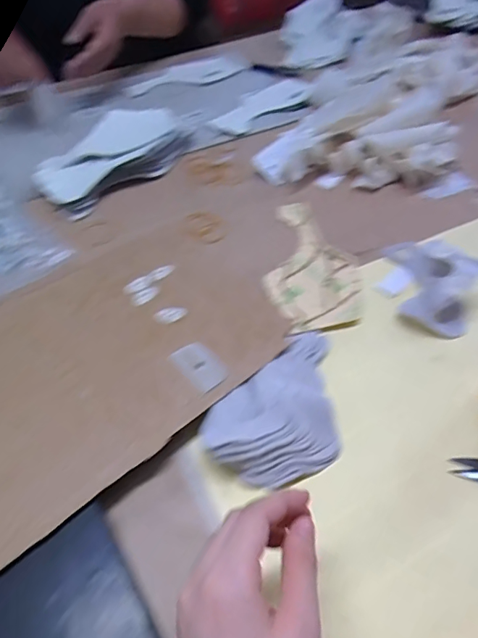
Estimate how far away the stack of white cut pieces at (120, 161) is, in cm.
62.6
